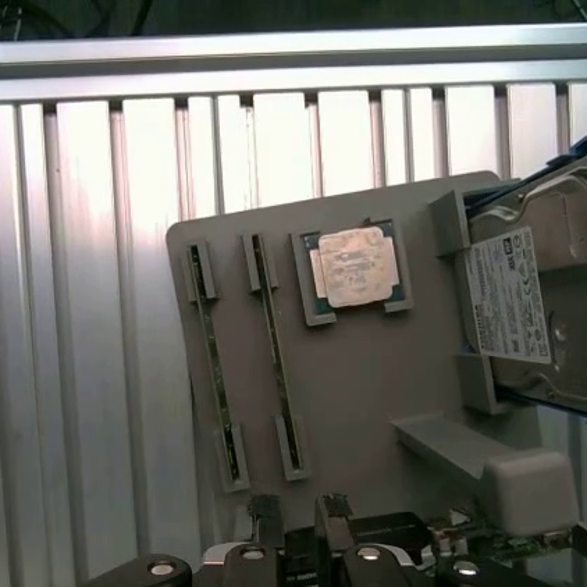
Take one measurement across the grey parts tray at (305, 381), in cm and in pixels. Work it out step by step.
Real span ~ 16.7 cm
Opposite edges: (193, 385), (464, 341)
Span in pixels = sqrt((464 - 193)**2 + (385 - 341)**2) = 275 px
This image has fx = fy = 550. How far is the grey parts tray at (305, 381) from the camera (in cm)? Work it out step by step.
Depth = focal length * real span / span in pixels = 550 * 16.7 / 275 = 33.4 cm
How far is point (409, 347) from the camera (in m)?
0.334
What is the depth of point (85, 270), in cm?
33.3
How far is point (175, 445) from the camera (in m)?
0.337
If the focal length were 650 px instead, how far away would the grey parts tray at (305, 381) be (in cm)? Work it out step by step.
Depth = focal length * real span / span in pixels = 650 * 16.7 / 275 = 39.5 cm
